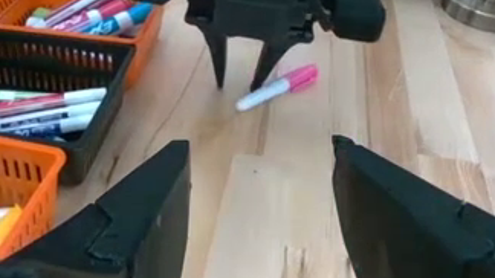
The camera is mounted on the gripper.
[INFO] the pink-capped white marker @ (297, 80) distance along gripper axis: 29 centimeters.
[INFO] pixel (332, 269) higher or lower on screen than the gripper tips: Lower.
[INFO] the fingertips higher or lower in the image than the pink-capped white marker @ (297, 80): Lower.
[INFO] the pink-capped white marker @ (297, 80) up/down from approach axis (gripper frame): Down: 9 centimeters.
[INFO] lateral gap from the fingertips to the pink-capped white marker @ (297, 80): Right: 5 centimeters.
